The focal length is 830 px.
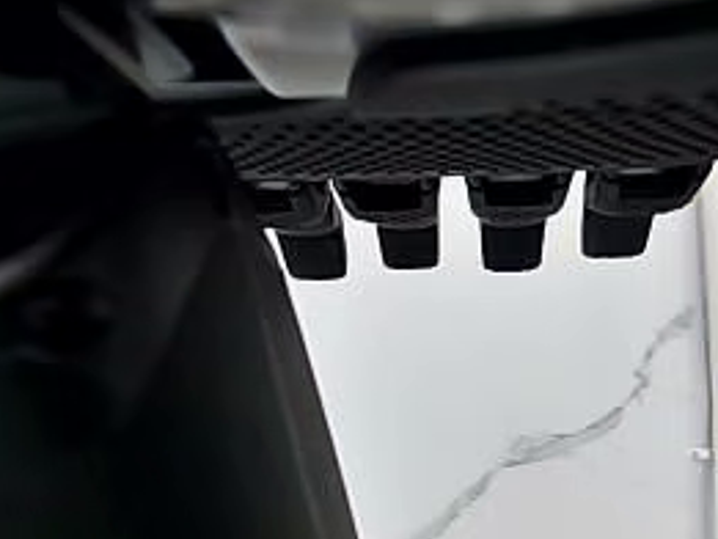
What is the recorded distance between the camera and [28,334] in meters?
0.049

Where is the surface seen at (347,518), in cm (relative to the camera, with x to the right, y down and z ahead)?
(-0.1, 2.3, 7.5)

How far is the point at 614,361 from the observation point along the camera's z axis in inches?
20.72

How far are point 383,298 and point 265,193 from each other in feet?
1.521

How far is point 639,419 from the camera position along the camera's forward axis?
20.26 inches

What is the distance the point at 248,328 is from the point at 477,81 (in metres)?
0.024

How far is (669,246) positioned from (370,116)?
20.00 inches

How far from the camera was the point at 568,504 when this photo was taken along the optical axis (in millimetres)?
511

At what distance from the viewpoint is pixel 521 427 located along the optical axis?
1.732ft

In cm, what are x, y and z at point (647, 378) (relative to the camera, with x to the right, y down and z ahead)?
(18.5, 6.9, 52.0)

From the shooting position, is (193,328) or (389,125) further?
(389,125)

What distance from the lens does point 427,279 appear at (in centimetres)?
56.3

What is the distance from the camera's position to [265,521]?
0.057m

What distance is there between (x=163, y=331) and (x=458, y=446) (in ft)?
1.633

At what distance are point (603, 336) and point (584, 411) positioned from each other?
0.050 meters

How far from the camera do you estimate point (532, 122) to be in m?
0.074

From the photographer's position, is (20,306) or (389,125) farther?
(389,125)

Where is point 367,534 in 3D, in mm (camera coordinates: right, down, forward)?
(4, 174, 530)

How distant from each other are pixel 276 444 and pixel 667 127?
0.143ft

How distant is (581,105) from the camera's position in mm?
69
